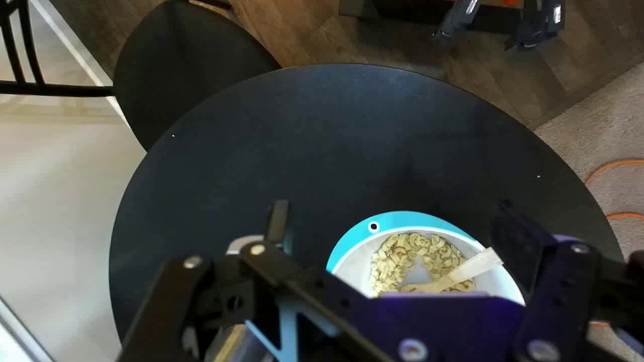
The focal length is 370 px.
Looking through the camera, the light wooden spoon @ (470, 267) is about 20.6 inches away.
The range from the camera to point (623, 93) is 50.2 inches.
Between point (571, 28) and point (243, 136), the one closer to the camera is point (243, 136).
Between point (215, 174) and point (266, 23), the nearer to the camera turns out to be point (215, 174).
